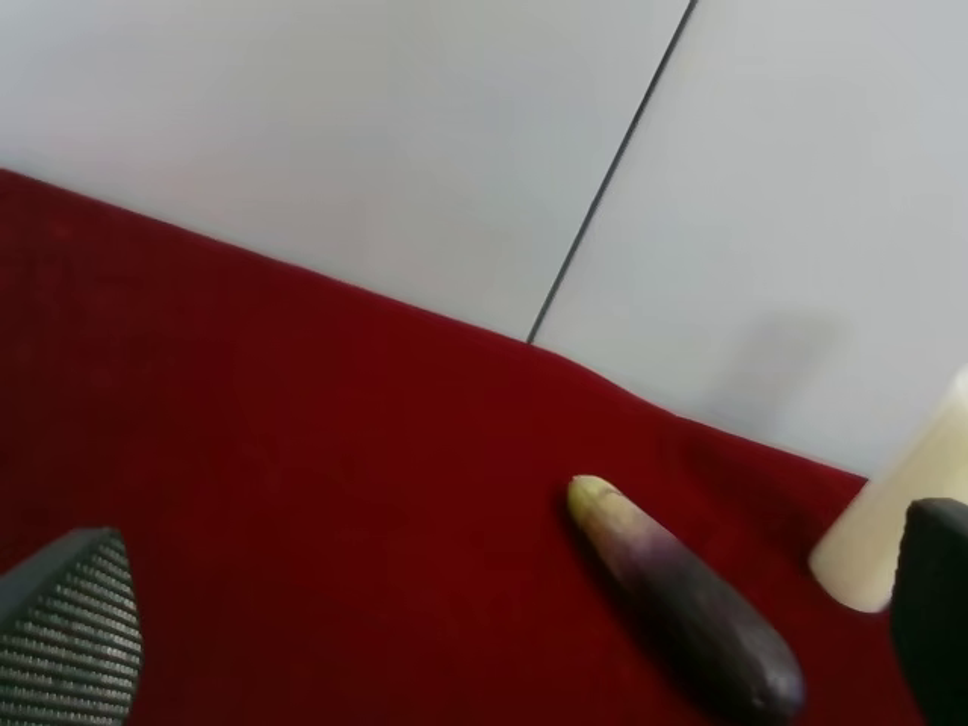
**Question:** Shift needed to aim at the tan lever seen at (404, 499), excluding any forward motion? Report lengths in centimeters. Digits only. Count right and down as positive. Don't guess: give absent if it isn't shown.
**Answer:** absent

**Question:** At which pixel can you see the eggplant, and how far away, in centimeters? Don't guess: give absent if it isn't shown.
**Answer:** (688, 605), 43.9 cm

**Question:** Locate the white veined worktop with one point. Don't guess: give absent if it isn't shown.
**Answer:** absent

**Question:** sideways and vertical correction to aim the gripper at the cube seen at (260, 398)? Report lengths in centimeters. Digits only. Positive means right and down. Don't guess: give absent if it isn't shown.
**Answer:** absent

